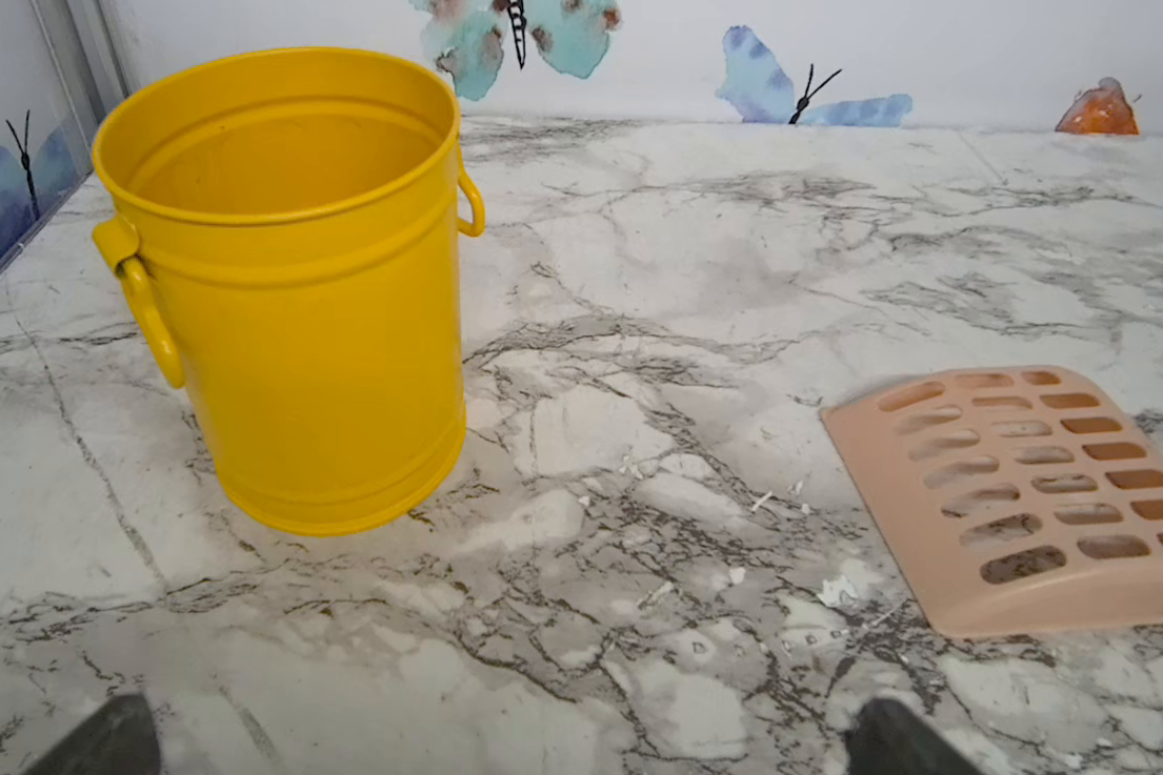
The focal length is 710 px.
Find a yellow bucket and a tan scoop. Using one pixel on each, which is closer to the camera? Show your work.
Yellow bucket: pixel (280, 168), depth: about 23.6 cm
Tan scoop: pixel (1045, 524), depth: about 21.3 cm
Depths: 21.3 < 23.6
Answer: tan scoop
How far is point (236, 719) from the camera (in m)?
0.19
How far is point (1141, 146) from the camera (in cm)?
43.6
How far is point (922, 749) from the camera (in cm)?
8.0
